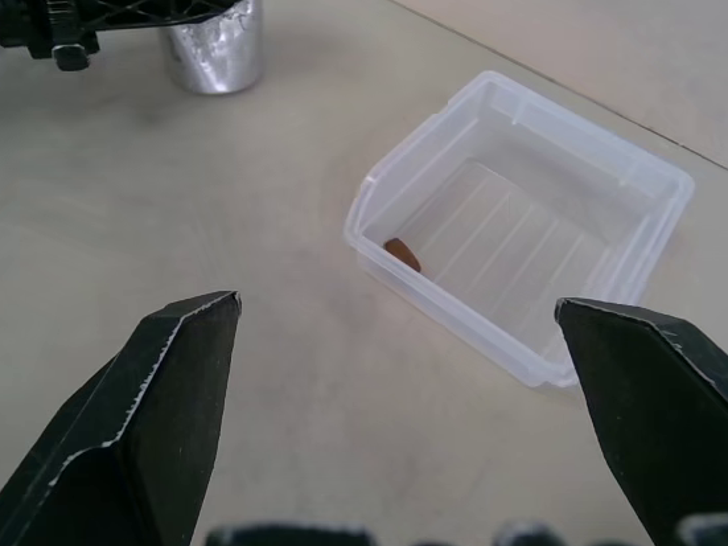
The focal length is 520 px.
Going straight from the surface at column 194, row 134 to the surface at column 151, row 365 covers twenty-three centimetres.
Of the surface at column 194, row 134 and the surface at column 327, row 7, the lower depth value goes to the surface at column 194, row 134.
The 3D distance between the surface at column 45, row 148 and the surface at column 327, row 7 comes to twenty centimetres.
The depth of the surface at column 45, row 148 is twenty-five centimetres.
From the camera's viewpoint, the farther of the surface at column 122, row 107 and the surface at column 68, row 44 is the surface at column 122, row 107.
